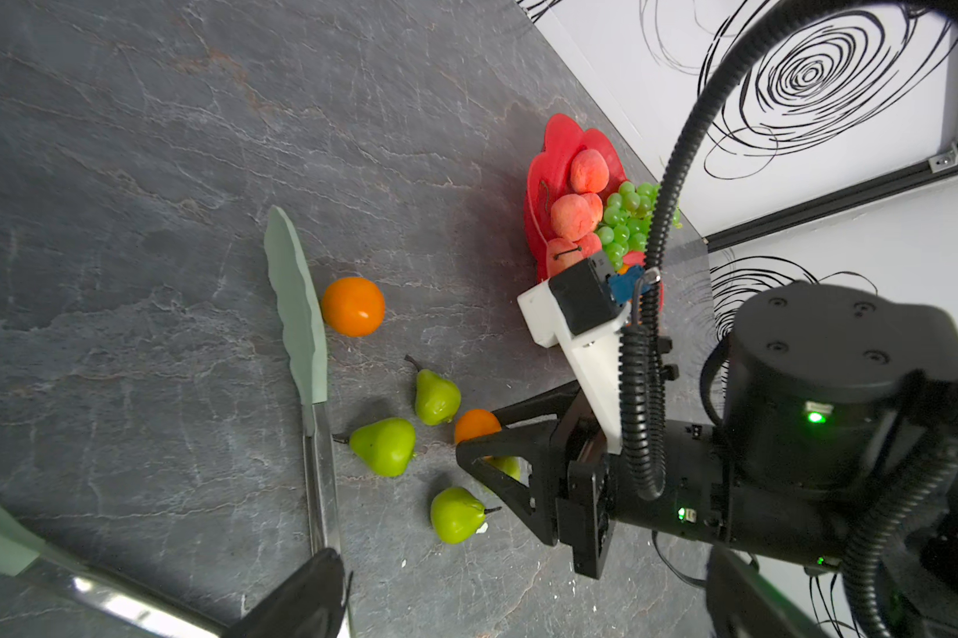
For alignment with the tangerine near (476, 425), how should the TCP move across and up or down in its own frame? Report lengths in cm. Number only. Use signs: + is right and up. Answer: [-3.3, -7.8]
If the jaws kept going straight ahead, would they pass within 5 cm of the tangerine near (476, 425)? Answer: no
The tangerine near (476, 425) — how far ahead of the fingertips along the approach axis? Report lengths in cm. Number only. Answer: 14.8
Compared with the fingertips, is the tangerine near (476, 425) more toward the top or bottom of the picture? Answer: top
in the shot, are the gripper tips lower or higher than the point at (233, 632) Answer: higher
